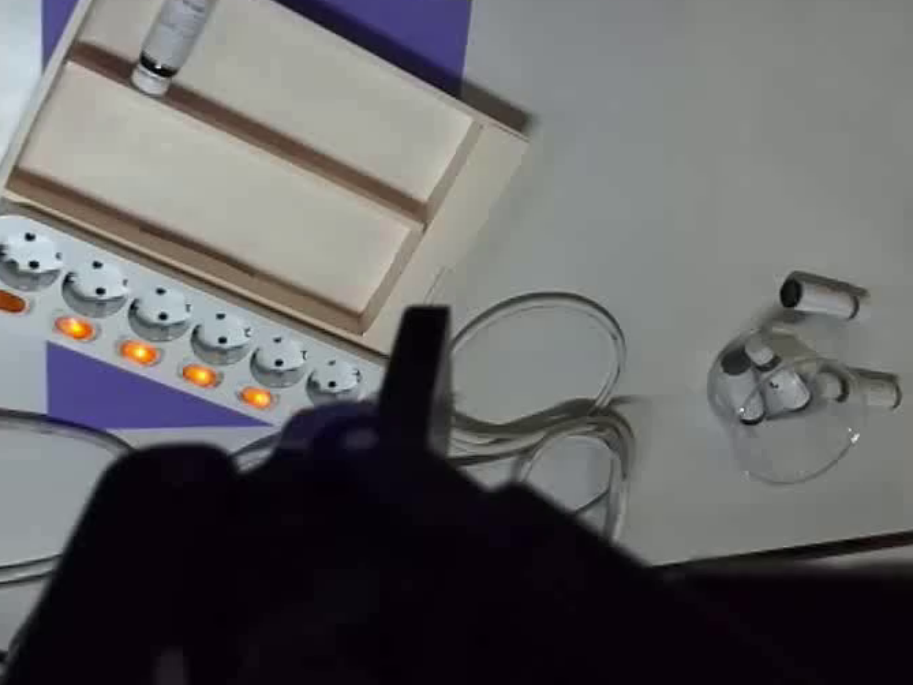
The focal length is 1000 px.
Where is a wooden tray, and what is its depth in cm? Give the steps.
Location: (305, 178)
Edges: (53, 55), (461, 252)
Size in the image = √((461 - 53)² + (252 - 55)²) = 453 px
Actual size ≈ 28.6 cm
Depth = focal length × actual size / size in the image = 1000 × 28.6 / 453 = 63.1 cm
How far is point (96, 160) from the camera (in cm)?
62.7
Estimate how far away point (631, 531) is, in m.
0.88
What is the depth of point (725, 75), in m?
0.74
